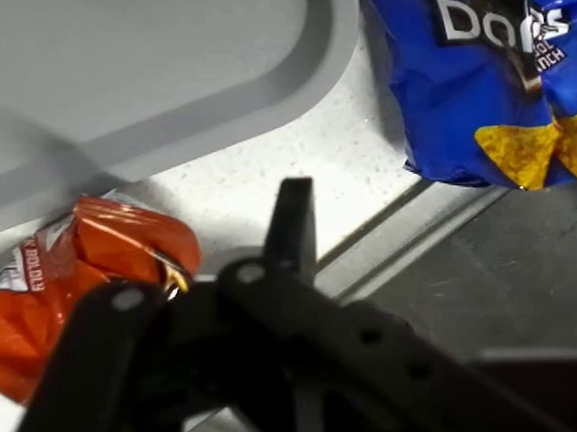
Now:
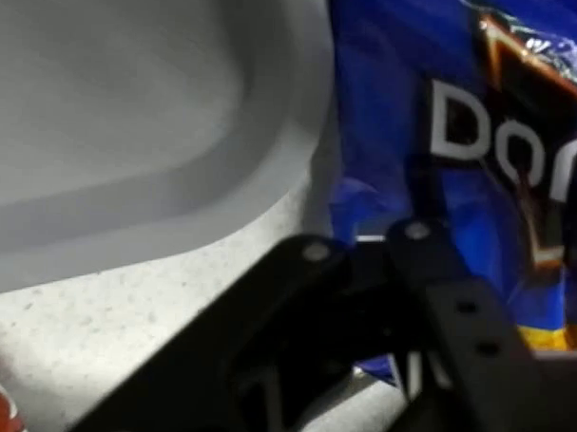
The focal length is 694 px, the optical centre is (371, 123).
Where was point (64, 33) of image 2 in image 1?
[184, 0]
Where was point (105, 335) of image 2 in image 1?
[234, 188]
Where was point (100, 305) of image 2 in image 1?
[229, 169]
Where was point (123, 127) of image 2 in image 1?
[228, 53]
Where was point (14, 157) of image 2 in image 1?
[164, 82]
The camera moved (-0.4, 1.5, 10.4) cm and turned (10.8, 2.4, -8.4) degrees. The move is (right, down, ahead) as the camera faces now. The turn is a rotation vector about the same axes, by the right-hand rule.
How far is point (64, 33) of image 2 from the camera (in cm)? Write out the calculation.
Match in image 1: (184, 0)
Lens distortion: small
Without the rotation = (184, 0) rotated by (-10.8, -2.4, 8.4) degrees = (167, 103)
Disparity in x = 167 - 64 = 103 px
Pixels from centre = 167 - 371 = -204 px
Depth = (focal length × move right - pixels from centre × move ahead) / disparity = (694 × (-0.4) - (-204) × 10.4) / 103 = (-277.6 - (-2121.6)) / 103 = 1844 / 103 = 17.9 cm
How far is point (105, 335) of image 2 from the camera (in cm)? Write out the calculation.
Match in image 1: (234, 188)
Lens distortion: small
Without the rotation = (234, 188) rotated by (-10.8, -2.4, 8.4) degrees = (180, 301)
Disparity in x = 180 - 105 = 75 px
Pixels from centre = 180 - 371 = -191 px
Depth = (focal length × move right - pixels from centre × move ahead) / disparity = (694 × (-0.4) - (-191) × 10.4) / 75 = (-277.6 - (-1986.4)) / 75 = 1708.8 / 75 = 22.8 cm
